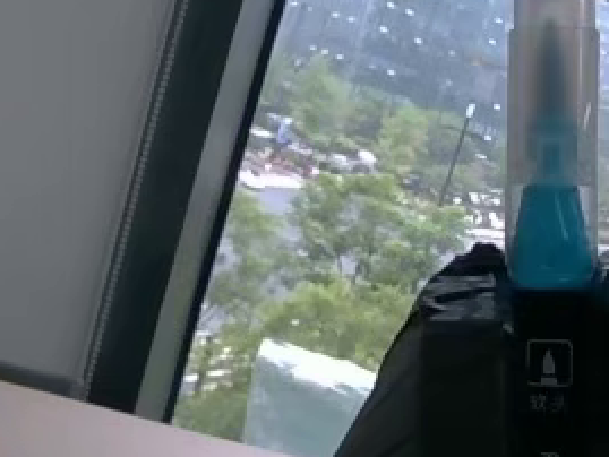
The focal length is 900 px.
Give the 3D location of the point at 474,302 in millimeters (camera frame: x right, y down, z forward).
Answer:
(16, 7, 81)

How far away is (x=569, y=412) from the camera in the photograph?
79 mm

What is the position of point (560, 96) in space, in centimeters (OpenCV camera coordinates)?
(2.7, -1.4, 9.1)

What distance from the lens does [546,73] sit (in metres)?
0.092

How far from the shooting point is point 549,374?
82 mm

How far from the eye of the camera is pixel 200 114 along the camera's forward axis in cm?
73.9

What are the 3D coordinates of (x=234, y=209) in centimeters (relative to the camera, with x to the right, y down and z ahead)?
(-6.6, -1.9, 88.8)

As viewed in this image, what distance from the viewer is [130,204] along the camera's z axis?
0.783 meters

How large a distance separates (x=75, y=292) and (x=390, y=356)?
73.5 centimetres

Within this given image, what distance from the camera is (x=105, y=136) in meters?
0.731

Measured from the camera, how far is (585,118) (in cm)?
9.1

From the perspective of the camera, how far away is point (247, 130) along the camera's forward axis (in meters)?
0.865

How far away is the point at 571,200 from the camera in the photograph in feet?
0.285
